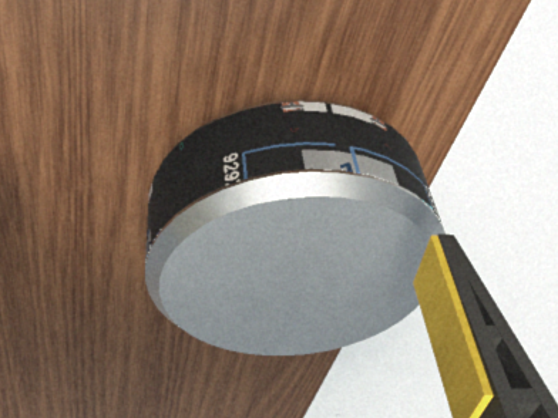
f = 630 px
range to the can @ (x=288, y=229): 16 cm.
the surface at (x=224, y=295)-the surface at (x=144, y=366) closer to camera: The surface at (x=224, y=295).
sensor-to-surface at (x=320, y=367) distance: 29 cm.
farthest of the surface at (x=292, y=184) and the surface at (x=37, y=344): The surface at (x=37, y=344).
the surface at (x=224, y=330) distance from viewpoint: 19 cm.
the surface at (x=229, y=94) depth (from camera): 17 cm.
